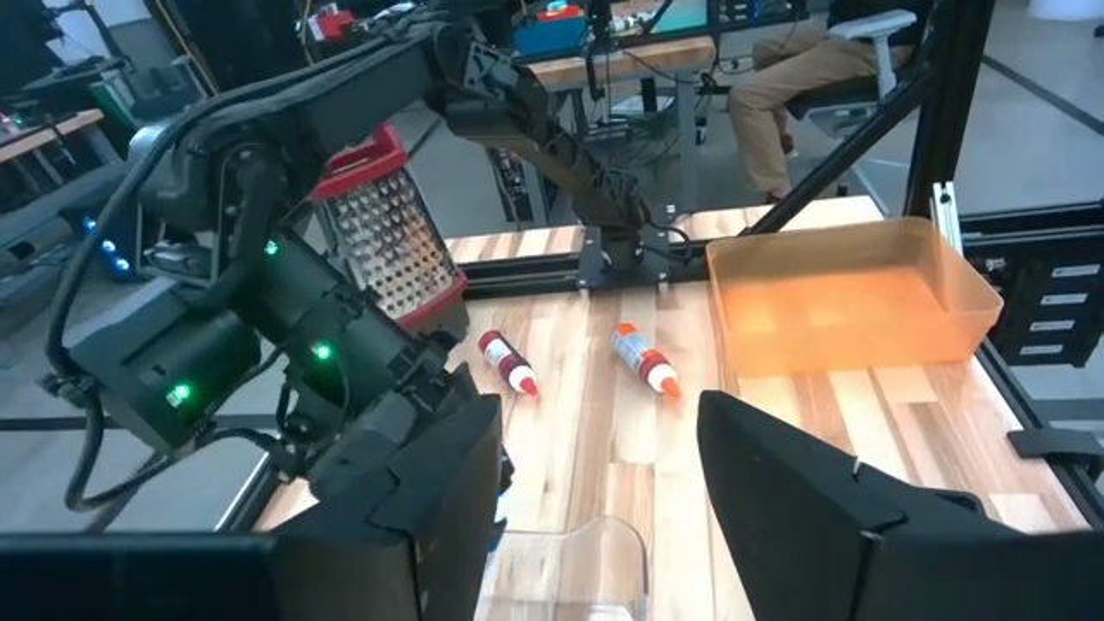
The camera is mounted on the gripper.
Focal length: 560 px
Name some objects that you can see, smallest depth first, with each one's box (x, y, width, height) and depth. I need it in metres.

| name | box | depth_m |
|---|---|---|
| clear plastic container | [474, 518, 175, 103] | 0.466 |
| white bottle with orange cap | [612, 323, 69, 74] | 0.641 |
| clear plastic container | [707, 217, 295, 159] | 0.658 |
| office chair | [785, 10, 145, 128] | 2.087 |
| blue plastic box | [512, 17, 74, 40] | 2.121 |

